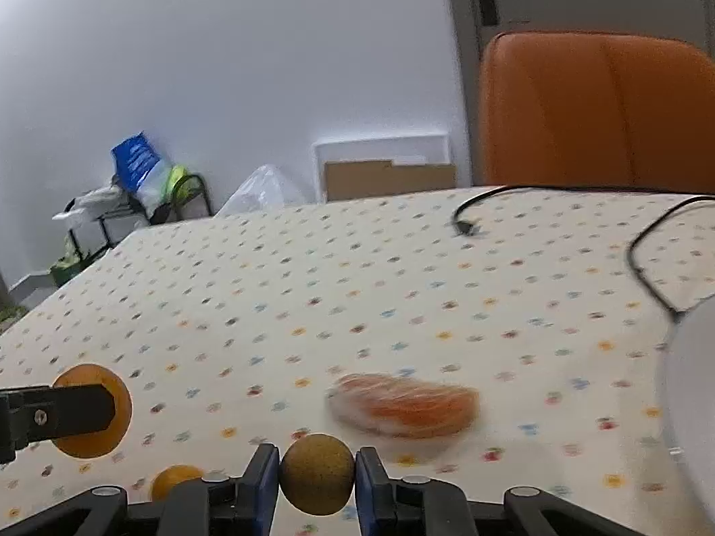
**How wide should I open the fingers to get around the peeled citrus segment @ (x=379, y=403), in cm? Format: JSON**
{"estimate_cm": 2.6}

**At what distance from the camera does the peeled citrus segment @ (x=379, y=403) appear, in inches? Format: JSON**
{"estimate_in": 8.4}

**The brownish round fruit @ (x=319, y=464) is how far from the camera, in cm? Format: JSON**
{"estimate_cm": 12.2}

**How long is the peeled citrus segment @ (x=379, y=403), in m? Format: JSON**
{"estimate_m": 0.067}

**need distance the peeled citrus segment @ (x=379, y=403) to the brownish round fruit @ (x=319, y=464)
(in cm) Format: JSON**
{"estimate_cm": 9.6}

